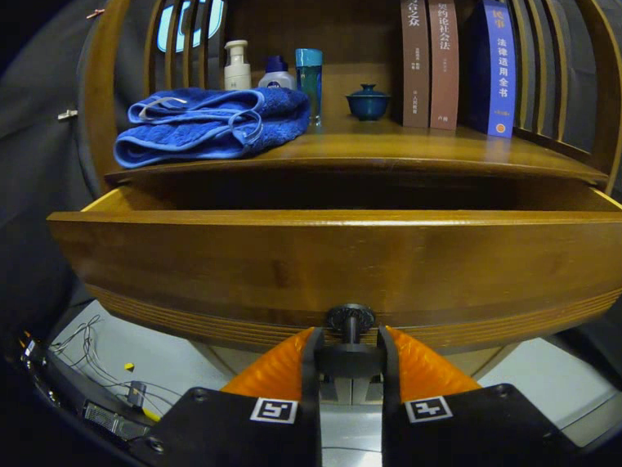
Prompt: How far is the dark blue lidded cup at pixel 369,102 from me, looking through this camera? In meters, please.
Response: 0.352 m

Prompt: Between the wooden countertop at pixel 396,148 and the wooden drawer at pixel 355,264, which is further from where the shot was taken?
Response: the wooden countertop

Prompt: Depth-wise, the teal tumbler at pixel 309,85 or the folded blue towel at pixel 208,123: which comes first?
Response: the folded blue towel

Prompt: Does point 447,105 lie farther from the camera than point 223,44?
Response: no

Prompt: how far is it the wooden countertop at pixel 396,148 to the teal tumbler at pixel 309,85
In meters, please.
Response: 0.229 m

